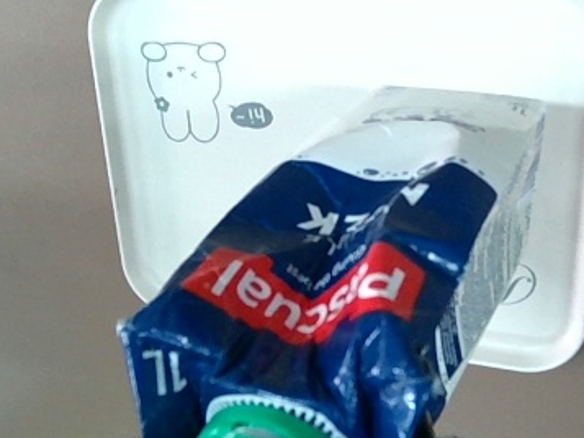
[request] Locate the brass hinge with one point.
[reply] There isn't a brass hinge in this view.
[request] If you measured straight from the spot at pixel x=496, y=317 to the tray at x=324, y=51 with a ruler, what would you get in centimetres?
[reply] 18.1 cm
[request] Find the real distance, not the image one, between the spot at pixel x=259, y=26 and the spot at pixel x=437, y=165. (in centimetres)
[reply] 23.7 cm
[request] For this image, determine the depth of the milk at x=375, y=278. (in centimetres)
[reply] 11.4 cm
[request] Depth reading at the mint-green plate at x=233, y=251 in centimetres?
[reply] There isn't a mint-green plate in this view.
